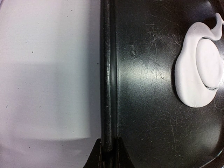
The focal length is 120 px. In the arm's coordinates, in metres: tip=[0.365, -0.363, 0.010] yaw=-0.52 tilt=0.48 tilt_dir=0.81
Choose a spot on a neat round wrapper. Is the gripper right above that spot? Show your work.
Neat round wrapper: pixel (210, 59)
Where the gripper would land: (108, 143)
Gap right in the image: about 0.124 m
Gap up in the image: about 0.080 m
Image right, in the arm's axes = (cos(yaw), sin(yaw)) = (cos(-0.52), sin(-0.52)) = (0.868, -0.497)
Image up, in the arm's axes = (-sin(yaw), cos(yaw)) = (0.497, 0.868)
Move = gap right * image right + gap up * image up = 0.124 * (0.868, -0.497) + 0.080 * (0.497, 0.868) = (0.147, 0.008) m
Target = tip + move = (0.365, -0.363) + (0.147, 0.008) = (0.512, -0.355) m
Distance to move = sqrt(0.147^2 + 0.008^2) = 0.147 m
Lined up (within 0.02 m)? 0.147 >= 0.02, so no
